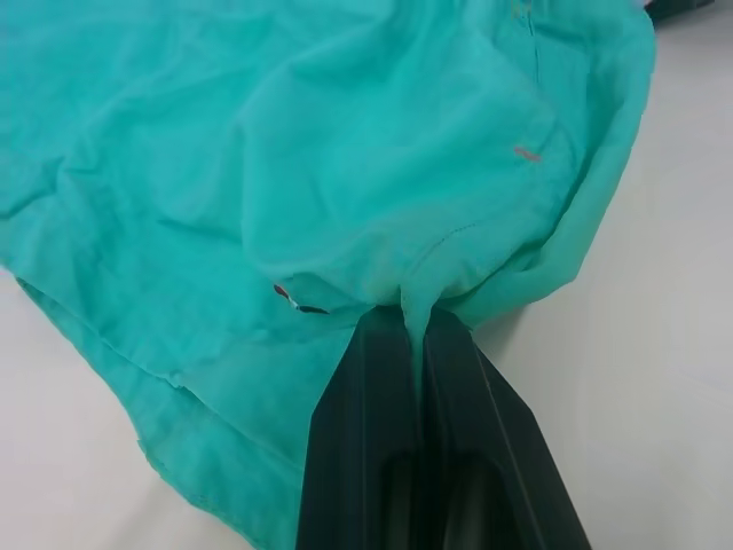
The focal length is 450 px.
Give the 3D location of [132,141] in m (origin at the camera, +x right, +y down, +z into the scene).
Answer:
(-0.094, -0.054, 0.179)

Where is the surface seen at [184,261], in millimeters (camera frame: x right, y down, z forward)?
(-61, -5, 152)

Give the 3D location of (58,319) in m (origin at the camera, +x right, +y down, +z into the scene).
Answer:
(-0.107, 0.015, 0.156)

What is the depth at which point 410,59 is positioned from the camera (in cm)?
16.0

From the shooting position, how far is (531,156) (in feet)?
0.414

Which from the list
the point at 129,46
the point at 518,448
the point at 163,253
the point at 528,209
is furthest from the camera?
the point at 129,46

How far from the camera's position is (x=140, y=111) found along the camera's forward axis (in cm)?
18.5

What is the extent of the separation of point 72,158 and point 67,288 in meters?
0.058

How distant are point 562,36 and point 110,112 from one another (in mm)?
178

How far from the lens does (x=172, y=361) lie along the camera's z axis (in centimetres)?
13.3

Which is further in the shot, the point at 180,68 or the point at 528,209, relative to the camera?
the point at 180,68

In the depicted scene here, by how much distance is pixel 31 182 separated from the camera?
6.87 inches

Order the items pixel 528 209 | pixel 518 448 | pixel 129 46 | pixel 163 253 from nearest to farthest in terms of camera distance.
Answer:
pixel 518 448 → pixel 528 209 → pixel 163 253 → pixel 129 46

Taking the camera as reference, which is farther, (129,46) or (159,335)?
(129,46)

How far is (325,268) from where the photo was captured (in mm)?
107

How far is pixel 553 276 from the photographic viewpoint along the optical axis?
4.61 inches

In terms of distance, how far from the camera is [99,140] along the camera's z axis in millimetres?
179

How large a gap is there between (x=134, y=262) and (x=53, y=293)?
28mm

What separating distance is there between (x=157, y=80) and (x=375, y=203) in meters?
0.127

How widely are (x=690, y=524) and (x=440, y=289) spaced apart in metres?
0.107

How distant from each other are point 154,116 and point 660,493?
0.723 feet

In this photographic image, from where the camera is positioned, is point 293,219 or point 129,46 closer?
point 293,219

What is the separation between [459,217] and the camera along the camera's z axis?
0.110 metres
